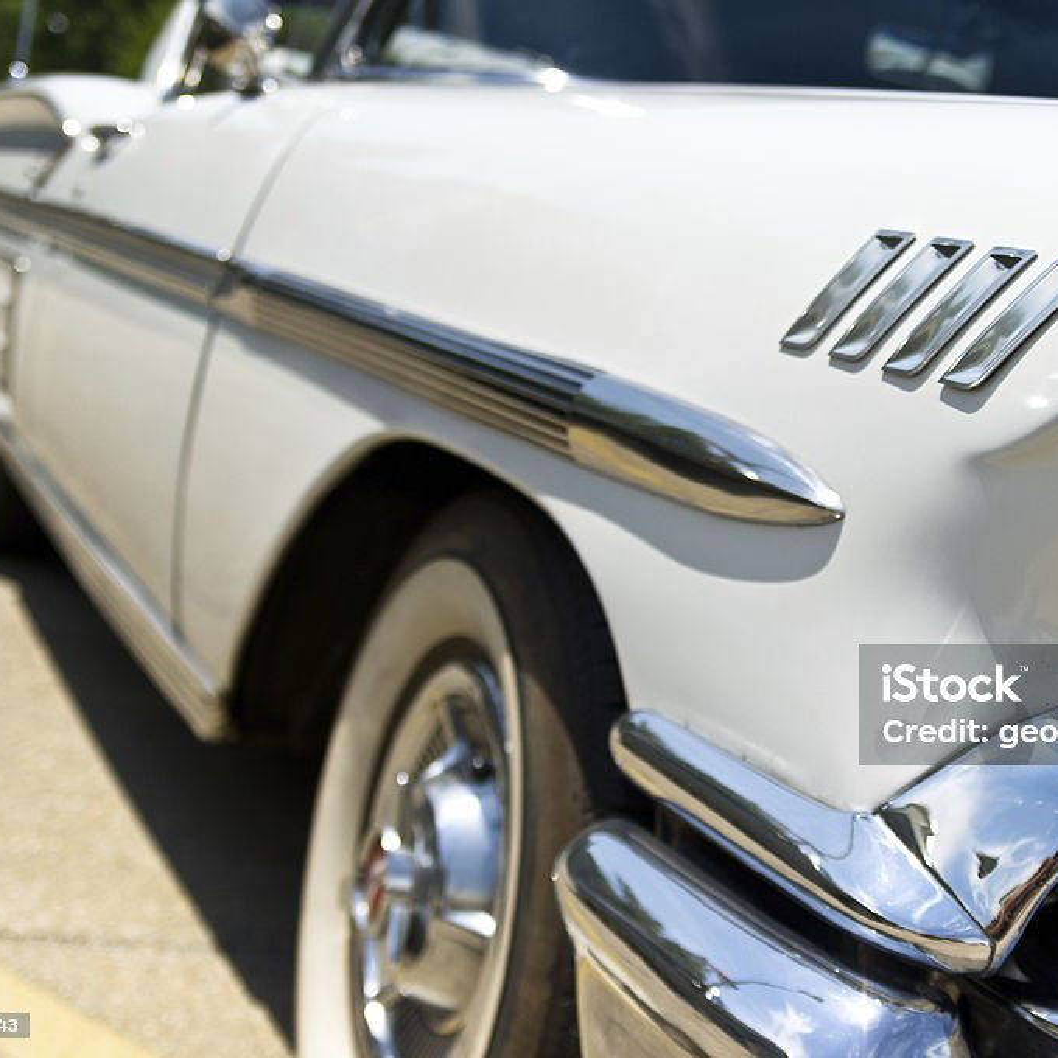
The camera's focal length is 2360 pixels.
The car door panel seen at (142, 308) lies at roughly 367 cm from the camera.
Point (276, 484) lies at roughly 307 cm from the camera.
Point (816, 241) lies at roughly 235 cm from the camera.
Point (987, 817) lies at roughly 214 cm from the camera.
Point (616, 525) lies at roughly 246 cm from the camera.
